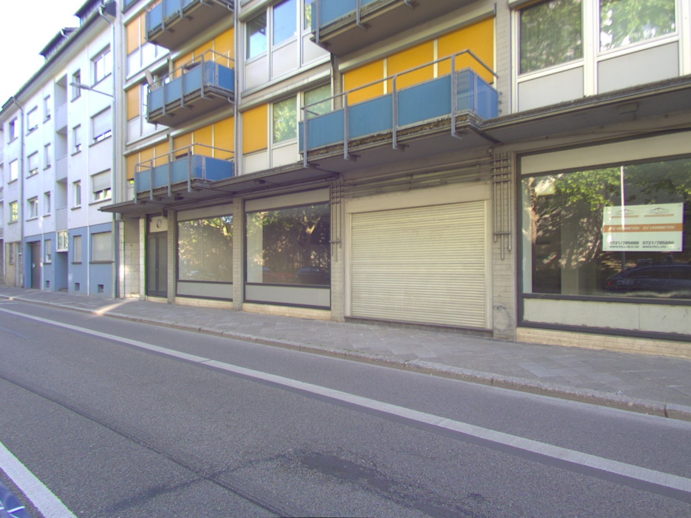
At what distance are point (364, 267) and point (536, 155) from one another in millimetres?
4219

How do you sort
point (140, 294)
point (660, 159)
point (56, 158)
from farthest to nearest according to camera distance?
point (56, 158) > point (140, 294) > point (660, 159)

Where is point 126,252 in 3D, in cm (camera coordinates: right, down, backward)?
(-939, -28, -1802)

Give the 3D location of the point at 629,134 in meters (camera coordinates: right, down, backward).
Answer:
(4.44, -1.89, -6.98)

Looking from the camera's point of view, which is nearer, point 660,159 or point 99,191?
point 660,159

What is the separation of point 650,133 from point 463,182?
2.97 meters

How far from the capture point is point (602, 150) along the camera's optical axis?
7224 millimetres

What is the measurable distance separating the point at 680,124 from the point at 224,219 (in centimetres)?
1196

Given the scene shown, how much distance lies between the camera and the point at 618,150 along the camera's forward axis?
280 inches

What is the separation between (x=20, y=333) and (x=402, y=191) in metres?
9.57

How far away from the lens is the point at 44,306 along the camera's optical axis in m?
17.7

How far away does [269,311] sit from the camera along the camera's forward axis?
12.2m

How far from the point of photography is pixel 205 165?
12301 millimetres

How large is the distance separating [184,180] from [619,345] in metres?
11.1

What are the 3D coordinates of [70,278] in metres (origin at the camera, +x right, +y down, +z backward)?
(-14.51, 0.99, -22.00)

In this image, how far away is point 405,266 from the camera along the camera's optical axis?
9.49m

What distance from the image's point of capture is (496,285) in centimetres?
819

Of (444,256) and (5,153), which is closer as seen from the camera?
(444,256)

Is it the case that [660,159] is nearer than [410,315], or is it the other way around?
[660,159]

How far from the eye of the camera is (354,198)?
1033 cm

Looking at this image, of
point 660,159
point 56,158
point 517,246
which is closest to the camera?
point 660,159

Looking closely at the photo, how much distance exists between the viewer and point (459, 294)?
8.72m

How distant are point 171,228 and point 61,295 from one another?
11667mm
